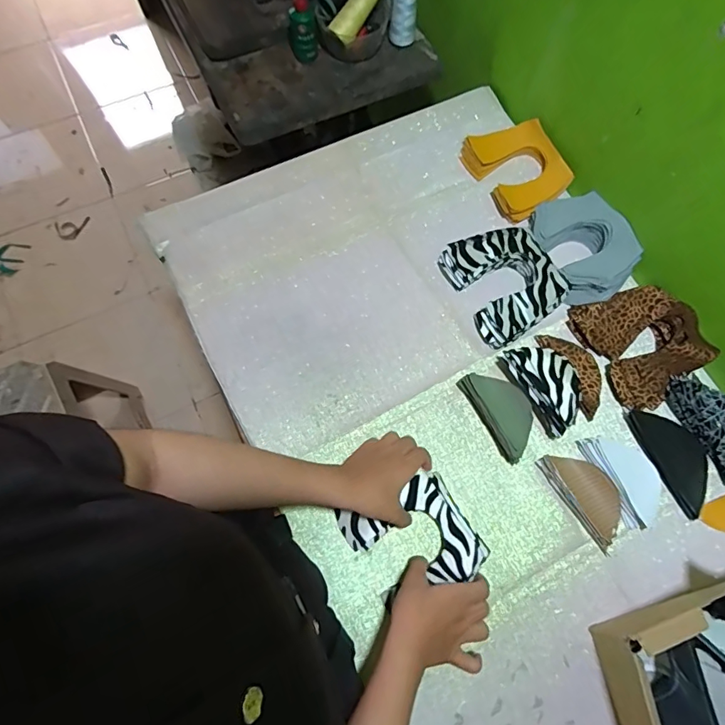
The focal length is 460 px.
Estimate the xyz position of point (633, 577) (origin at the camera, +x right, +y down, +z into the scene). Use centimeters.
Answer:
(32.9, 26.0, 53.9)

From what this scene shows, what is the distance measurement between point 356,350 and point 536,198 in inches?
13.98

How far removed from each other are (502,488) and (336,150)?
569 mm

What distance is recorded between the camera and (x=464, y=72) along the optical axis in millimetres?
790

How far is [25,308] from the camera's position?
56.40 inches

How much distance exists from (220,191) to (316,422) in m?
0.391

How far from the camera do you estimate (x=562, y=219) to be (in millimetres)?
660

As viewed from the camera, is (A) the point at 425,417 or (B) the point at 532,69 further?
(B) the point at 532,69

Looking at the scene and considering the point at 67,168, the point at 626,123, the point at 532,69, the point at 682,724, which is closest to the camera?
the point at 682,724

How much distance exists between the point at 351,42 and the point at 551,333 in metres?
0.592

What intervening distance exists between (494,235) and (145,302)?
118.6 cm

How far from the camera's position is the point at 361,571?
1.786ft

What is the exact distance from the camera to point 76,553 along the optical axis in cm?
20.7

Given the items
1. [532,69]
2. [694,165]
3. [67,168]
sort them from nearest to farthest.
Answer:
[694,165] → [532,69] → [67,168]

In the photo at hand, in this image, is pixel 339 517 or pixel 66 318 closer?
pixel 339 517

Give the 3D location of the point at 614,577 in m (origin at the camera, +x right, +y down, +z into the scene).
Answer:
(0.306, 0.260, 0.540)

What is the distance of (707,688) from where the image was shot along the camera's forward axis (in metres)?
0.434

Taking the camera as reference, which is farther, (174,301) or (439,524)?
(174,301)

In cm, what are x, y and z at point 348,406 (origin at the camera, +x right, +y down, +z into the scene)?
(-1.7, 5.9, 61.0)

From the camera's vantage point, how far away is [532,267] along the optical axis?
64.8 cm

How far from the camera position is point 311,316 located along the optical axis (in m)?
0.656

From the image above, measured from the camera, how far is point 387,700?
1.325ft

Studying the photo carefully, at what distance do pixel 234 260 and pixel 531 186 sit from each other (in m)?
0.461
